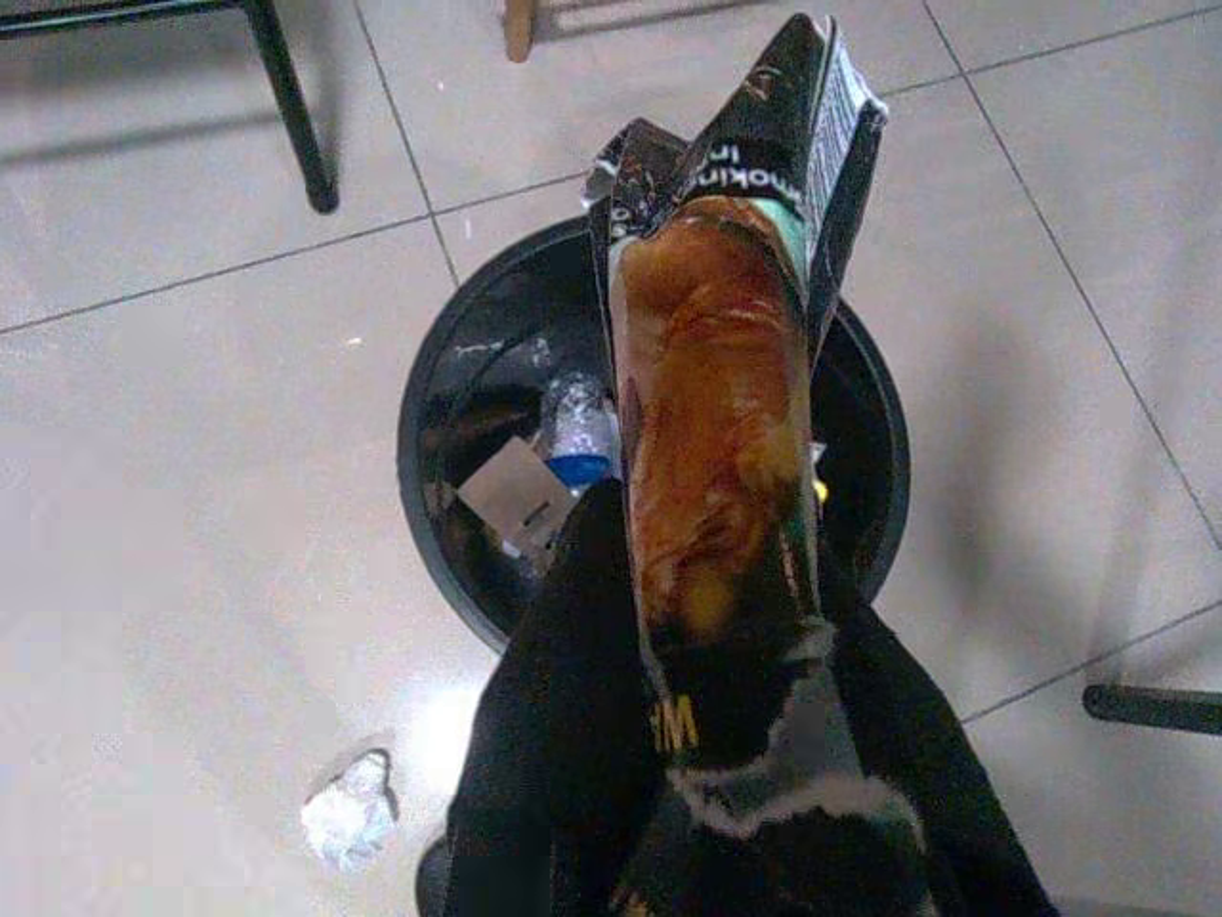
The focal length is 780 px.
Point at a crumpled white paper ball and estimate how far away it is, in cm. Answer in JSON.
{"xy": [350, 809], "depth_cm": 53.4}
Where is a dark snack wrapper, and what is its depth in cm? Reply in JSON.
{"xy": [716, 419], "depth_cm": 6.0}
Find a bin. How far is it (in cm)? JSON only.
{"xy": [430, 411], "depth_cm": 38.9}
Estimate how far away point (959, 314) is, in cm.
72.3
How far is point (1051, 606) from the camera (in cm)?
65.9
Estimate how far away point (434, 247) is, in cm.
66.5
